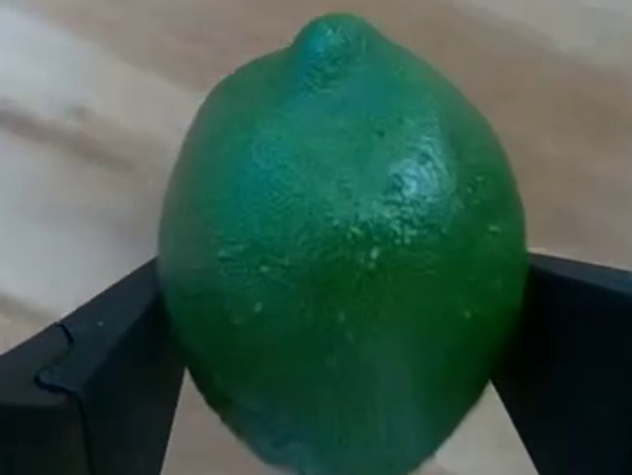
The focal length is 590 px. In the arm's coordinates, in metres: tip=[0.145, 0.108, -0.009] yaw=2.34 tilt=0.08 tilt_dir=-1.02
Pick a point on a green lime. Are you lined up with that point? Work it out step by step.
Green lime: at (342, 244)
Where the gripper would land: (330, 269)
Gap right in the image ~ 0.000 m
Gap up in the image ~ 0.022 m
Image right, in the arm's axes = (cos(yaw), sin(yaw)) = (cos(2.34), sin(2.34)) = (-0.696, 0.718)
Image up, in the arm's axes = (-sin(yaw), cos(yaw)) = (-0.718, -0.696)
Move = gap right * image right + gap up * image up = 0.000 * (-0.696, 0.718) + 0.022 * (-0.718, -0.696) = (-0.016, -0.015) m
Goal = tip + move = (0.145, 0.108) + (-0.016, -0.015) = (0.129, 0.093) m
Distance to move = sqrt((-0.016)**2 + (-0.015)**2) = 0.022 m
Lined up (within 0.02 m)? 0.022 >= 0.02, so no
